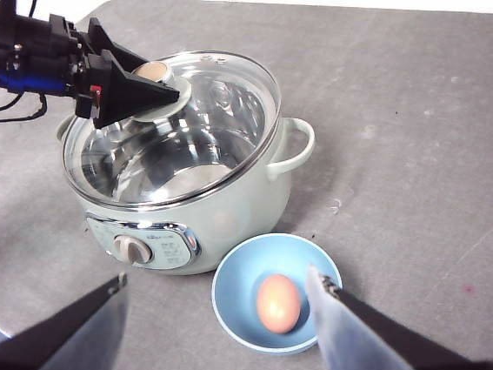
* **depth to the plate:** 16 inches
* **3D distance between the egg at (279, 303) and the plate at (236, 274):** 2 inches
